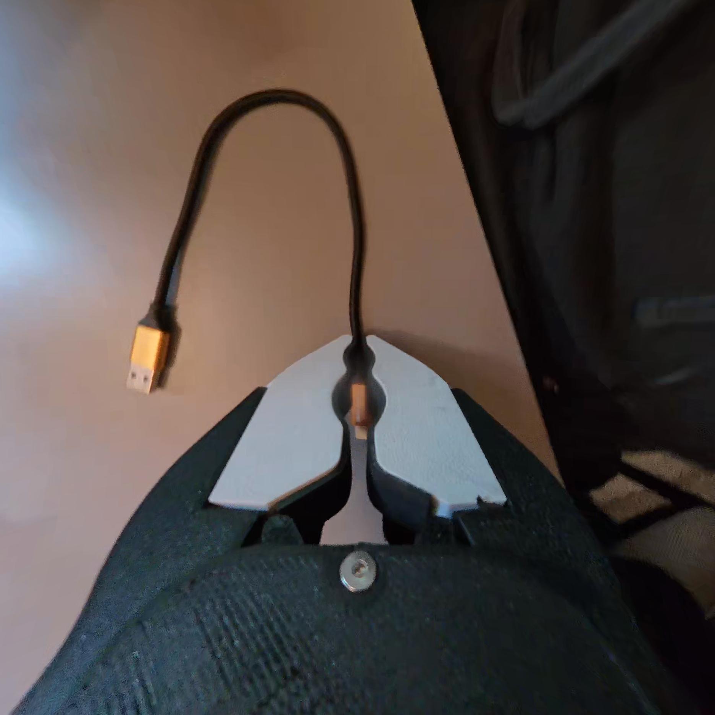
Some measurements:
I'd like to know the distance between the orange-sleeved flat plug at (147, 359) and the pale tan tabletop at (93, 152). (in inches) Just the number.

3.6

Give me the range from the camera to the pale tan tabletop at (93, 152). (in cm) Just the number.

13.6

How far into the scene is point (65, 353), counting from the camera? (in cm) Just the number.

14.5

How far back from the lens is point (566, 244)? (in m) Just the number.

0.128

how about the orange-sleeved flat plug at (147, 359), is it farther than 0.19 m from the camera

No.

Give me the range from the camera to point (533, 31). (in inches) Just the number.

4.8

